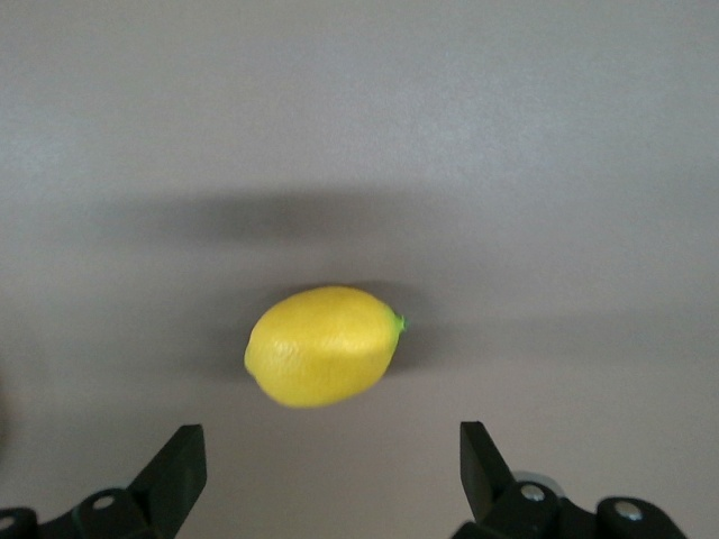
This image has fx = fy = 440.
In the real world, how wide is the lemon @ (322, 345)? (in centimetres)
It measures about 7.3cm.

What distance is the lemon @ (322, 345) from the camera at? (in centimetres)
About 22.3cm from the camera.

